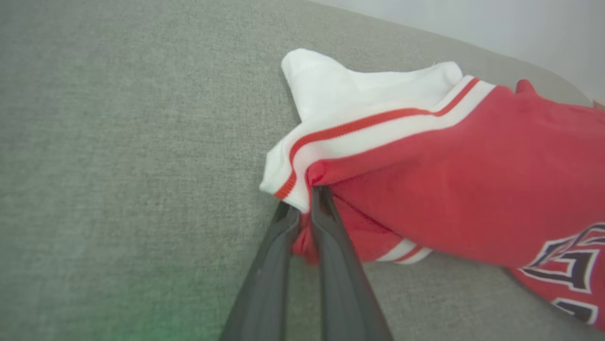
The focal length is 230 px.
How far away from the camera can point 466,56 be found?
242 mm

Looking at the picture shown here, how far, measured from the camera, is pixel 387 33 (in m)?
0.21

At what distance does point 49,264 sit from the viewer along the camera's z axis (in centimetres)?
7.1

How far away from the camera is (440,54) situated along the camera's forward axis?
0.23 m

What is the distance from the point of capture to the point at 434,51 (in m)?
0.23
